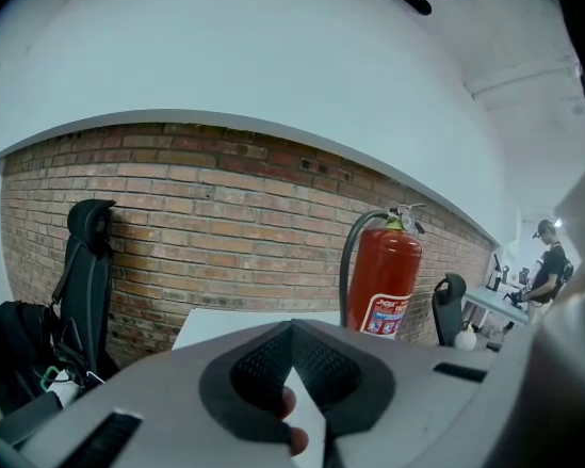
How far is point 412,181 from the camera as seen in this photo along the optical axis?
24.86 inches

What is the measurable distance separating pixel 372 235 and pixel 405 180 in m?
0.582

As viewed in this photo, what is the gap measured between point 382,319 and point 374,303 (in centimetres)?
3.5

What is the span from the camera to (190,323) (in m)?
0.458

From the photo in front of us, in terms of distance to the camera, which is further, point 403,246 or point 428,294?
point 428,294

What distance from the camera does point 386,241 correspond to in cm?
25.9

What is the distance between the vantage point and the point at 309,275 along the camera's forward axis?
0.672 meters

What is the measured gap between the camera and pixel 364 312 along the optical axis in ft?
0.884

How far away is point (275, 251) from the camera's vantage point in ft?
2.037

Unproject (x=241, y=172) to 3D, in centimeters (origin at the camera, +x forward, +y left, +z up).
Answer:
(55.5, 18.6, 22.8)

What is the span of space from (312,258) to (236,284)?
1.079ft

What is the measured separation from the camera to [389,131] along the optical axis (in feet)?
1.723

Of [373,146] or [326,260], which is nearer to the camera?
[373,146]

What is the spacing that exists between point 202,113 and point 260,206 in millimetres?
364

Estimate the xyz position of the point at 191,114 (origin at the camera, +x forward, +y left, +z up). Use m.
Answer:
(0.382, 0.308, 0.372)

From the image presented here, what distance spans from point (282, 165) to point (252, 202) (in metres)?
0.183

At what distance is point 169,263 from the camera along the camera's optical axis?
0.516 metres

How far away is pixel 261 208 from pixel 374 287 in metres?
0.462

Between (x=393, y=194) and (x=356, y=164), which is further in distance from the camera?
(x=393, y=194)

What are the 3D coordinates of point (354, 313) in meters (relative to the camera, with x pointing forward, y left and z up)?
(0.289, -0.124, -0.159)

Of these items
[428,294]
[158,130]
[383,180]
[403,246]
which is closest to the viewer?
[403,246]

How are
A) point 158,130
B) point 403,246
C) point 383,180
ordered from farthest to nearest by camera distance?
point 383,180, point 158,130, point 403,246

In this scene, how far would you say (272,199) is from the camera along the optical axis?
59.7 cm
